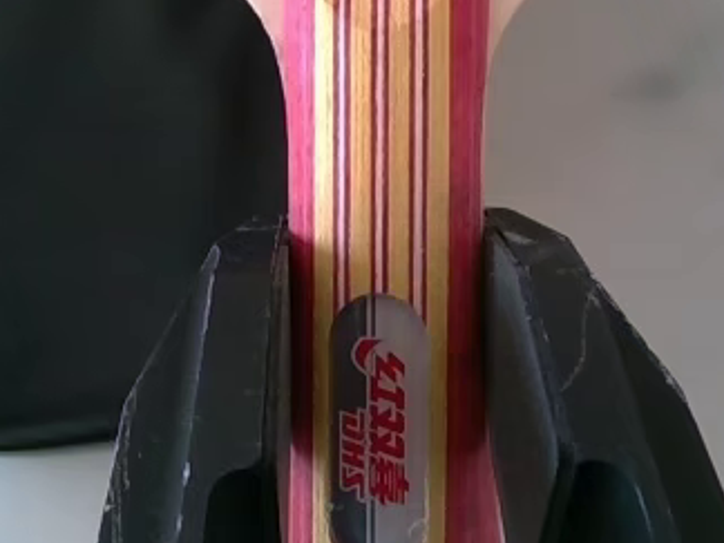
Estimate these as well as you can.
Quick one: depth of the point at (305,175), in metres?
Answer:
0.117m.
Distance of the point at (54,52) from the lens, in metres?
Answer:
0.211m.
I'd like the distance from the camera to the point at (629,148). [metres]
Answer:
0.193m.
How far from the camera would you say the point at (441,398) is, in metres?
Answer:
0.120m.
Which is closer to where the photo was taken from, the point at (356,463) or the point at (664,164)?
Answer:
The point at (356,463).
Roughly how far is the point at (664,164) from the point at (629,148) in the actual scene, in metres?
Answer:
0.008m.
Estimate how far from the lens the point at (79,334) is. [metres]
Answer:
0.208m.
